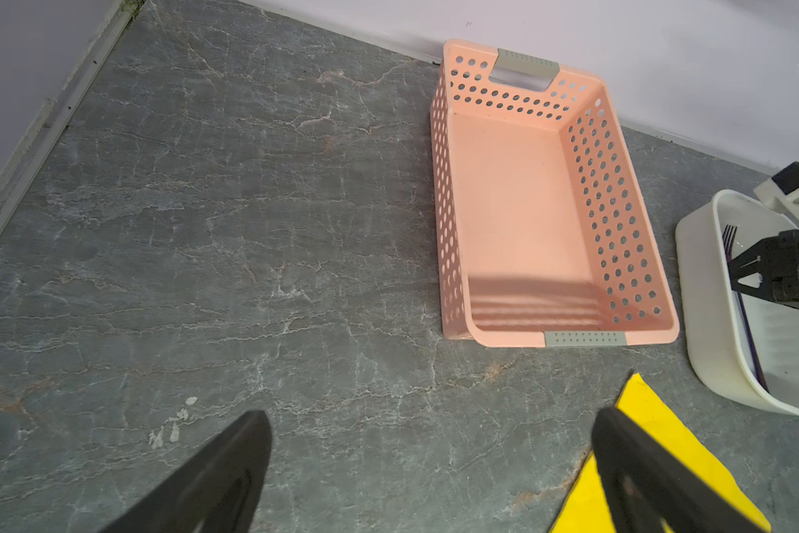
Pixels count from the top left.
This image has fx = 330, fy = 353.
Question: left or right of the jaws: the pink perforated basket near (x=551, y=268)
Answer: right

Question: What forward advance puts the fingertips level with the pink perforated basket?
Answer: approximately 26.4 cm

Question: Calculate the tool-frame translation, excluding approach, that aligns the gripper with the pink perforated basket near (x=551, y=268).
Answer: right 15.0 cm, down 10.7 cm

